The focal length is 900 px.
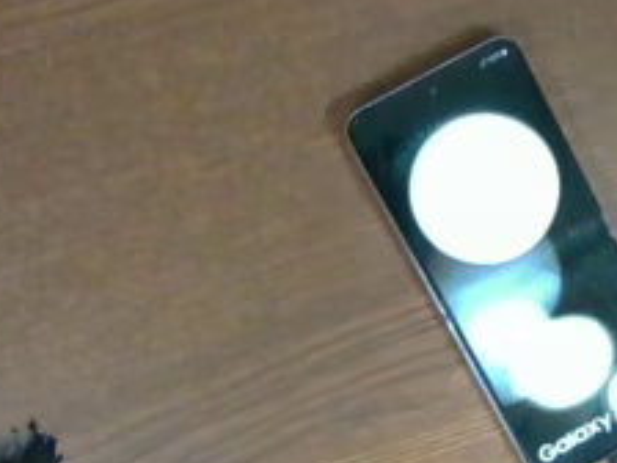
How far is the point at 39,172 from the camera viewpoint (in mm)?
336

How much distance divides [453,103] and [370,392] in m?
0.113

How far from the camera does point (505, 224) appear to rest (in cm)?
32.6

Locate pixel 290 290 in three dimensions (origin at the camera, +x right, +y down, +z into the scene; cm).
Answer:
(-0.5, 2.1, 34.0)

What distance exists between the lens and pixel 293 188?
13.18 inches

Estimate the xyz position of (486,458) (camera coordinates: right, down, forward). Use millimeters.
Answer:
(70, 88, 347)

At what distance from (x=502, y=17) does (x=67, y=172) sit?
0.165 metres

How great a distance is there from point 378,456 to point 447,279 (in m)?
0.074

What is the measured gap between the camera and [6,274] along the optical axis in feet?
1.119

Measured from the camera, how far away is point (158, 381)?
345mm

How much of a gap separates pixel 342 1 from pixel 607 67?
0.103 metres

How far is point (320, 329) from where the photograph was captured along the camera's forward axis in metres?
0.341

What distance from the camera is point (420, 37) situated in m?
0.326

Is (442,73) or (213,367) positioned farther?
(213,367)

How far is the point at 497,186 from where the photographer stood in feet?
1.062

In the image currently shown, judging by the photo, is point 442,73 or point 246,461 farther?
point 246,461

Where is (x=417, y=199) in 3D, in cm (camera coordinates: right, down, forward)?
(4.0, -1.2, 32.5)

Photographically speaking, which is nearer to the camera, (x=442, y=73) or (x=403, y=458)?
(x=442, y=73)

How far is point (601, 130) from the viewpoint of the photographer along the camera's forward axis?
0.329 m

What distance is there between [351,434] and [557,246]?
10.5 cm

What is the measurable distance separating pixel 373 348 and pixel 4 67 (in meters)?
0.163
